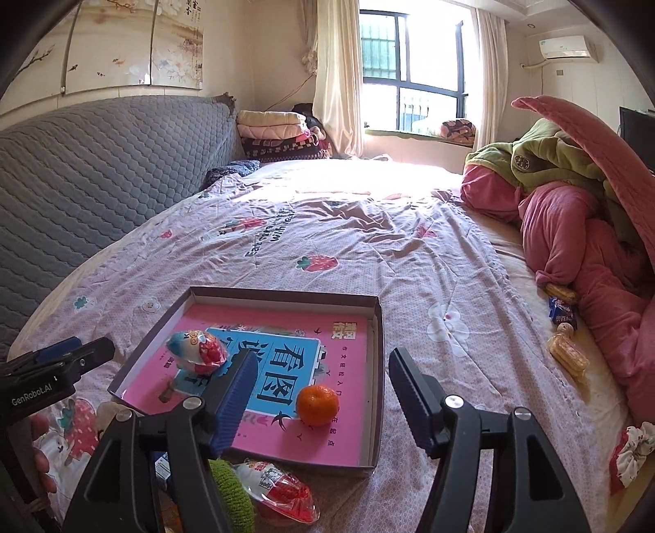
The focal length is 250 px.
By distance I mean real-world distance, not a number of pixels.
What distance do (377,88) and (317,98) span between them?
3.580ft

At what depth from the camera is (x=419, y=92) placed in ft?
7.932

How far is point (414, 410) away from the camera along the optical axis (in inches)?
3.11

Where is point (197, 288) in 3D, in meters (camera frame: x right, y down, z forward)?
(-0.208, 0.003, 0.374)

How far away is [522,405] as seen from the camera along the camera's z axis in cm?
19.6

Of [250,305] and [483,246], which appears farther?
[483,246]

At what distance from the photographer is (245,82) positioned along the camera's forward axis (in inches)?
70.77

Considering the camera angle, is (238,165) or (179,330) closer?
(179,330)

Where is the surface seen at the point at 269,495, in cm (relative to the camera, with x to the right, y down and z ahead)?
(-3.7, 14.0, 12.3)

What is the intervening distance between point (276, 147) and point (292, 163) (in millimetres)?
390

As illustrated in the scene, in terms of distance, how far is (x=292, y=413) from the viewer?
22.3cm

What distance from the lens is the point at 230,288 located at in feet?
1.195

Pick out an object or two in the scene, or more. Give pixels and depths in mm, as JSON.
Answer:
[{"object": "orange", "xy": [317, 404], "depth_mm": 200}, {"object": "bed", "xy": [409, 254], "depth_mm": 478}, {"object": "red-wrapped snack", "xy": [283, 490], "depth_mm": 128}]

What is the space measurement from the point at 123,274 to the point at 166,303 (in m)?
0.212

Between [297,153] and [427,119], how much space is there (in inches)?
83.62

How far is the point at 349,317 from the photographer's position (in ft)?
1.104

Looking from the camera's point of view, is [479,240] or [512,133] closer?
[479,240]

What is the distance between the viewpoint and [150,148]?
75.9 centimetres
